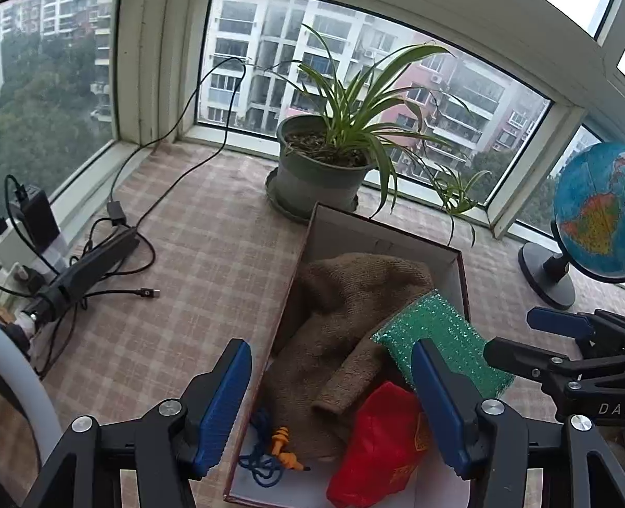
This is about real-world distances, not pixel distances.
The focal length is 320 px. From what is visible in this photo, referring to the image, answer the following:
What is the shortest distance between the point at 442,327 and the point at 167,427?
0.806 feet

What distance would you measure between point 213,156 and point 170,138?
0.099m

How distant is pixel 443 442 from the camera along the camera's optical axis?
74 millimetres

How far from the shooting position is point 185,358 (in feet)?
0.999

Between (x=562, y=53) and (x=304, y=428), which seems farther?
(x=562, y=53)

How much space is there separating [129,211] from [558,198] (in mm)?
712

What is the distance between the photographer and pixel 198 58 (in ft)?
1.534

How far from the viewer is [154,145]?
0.528m

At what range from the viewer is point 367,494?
0.195m

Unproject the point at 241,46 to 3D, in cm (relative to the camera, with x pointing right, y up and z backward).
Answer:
(-12.8, 35.9, -46.3)

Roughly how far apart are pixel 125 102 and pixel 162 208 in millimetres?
218

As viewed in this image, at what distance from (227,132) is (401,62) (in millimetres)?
385

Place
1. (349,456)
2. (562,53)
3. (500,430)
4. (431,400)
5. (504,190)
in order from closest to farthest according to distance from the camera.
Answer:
1. (500,430)
2. (431,400)
3. (349,456)
4. (562,53)
5. (504,190)

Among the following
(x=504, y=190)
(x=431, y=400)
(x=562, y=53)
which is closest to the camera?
(x=431, y=400)

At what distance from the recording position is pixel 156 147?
0.532 metres

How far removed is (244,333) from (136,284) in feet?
0.484

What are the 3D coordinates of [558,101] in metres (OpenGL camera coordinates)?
(0.431, 0.278, -0.395)

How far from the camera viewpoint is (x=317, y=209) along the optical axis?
1.191ft

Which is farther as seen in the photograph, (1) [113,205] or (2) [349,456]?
(1) [113,205]

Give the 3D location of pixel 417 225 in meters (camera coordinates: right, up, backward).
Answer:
(0.187, 0.052, -0.552)

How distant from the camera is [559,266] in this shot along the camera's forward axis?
514 millimetres

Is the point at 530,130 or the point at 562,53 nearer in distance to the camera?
the point at 562,53

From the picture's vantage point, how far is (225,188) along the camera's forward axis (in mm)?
498
